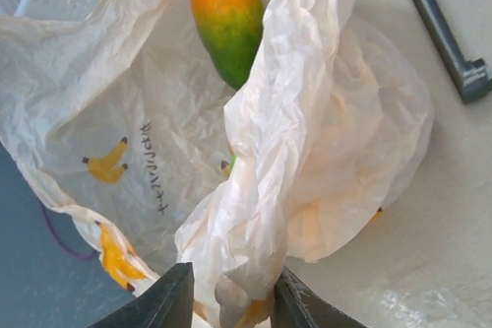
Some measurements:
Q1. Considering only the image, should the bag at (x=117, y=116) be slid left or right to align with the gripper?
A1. right

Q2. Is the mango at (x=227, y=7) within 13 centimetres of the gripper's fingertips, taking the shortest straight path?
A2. No

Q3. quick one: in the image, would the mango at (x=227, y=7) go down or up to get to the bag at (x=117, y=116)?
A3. down

